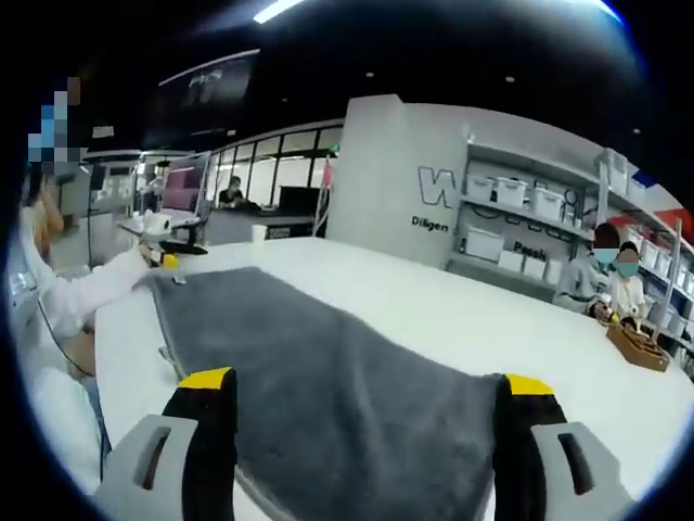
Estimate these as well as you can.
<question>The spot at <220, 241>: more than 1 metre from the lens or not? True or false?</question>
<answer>true</answer>
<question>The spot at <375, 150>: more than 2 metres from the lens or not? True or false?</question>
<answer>true</answer>
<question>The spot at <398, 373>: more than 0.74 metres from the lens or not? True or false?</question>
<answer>false</answer>
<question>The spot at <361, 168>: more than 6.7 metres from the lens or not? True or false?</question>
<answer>false</answer>
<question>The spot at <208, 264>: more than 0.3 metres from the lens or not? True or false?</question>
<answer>true</answer>
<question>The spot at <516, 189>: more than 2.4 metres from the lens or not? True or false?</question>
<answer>false</answer>
